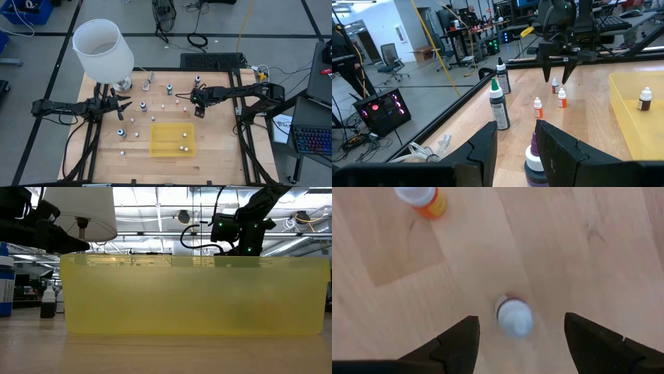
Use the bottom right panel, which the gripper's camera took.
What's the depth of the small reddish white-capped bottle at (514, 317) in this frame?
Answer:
The small reddish white-capped bottle at (514, 317) lies at roughly 0.094 metres from the camera.
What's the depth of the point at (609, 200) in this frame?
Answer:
The point at (609, 200) lies at roughly 0.130 metres from the camera.
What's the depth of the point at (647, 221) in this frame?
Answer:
The point at (647, 221) lies at roughly 0.132 metres from the camera.
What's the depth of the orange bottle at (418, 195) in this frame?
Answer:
The orange bottle at (418, 195) lies at roughly 0.090 metres from the camera.
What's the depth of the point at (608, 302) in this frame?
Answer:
The point at (608, 302) lies at roughly 0.133 metres from the camera.
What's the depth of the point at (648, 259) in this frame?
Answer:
The point at (648, 259) lies at roughly 0.134 metres from the camera.
